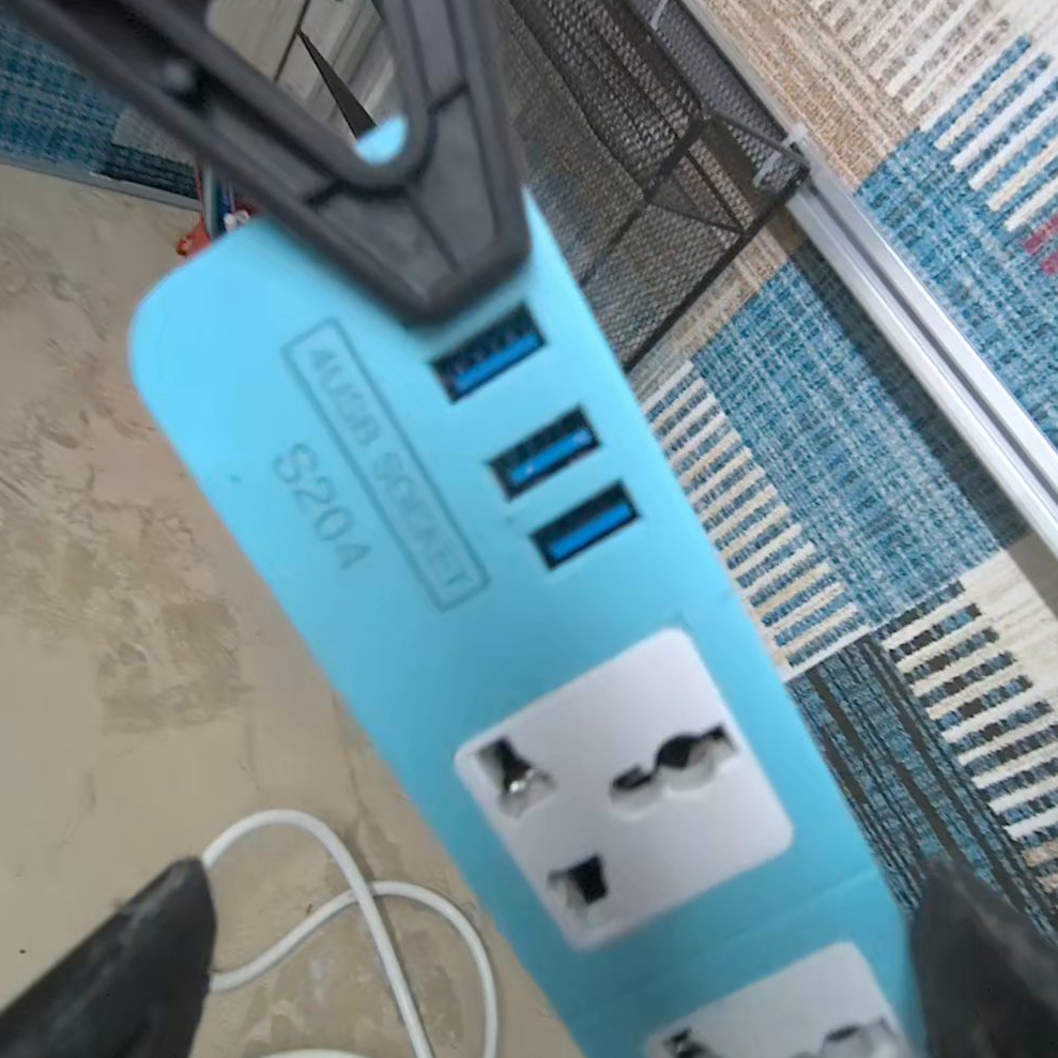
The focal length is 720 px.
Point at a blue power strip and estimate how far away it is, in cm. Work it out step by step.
Pixel: (440, 487)
Edges: (306, 251), (761, 979)
Span in pixels = √((761 - 306)² + (979 - 251)²) = 858 px
Physical span ≈ 9.7 cm
Distance = focal length · physical span / span in pixels = 720 · 9.7 / 858 = 8.1 cm
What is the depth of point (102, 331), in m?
0.509
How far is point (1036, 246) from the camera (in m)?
0.393
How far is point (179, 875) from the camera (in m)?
0.090
